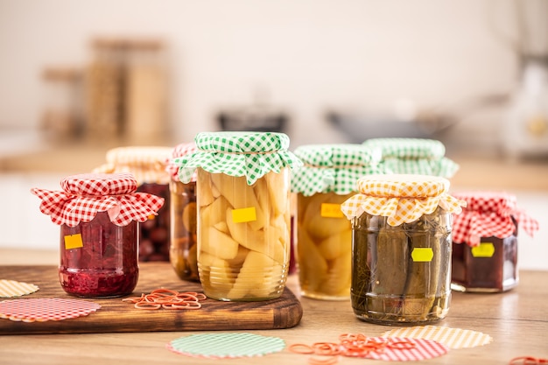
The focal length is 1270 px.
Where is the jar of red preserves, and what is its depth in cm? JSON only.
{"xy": [99, 231], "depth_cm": 131.9}
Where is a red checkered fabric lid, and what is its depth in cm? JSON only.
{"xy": [97, 200], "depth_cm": 131.7}
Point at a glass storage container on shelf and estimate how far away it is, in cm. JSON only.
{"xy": [241, 213], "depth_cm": 129.5}
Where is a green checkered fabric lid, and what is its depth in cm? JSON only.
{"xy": [238, 155], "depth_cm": 128.9}
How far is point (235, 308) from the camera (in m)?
1.291
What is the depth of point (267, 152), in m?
1.299
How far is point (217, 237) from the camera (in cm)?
130.6
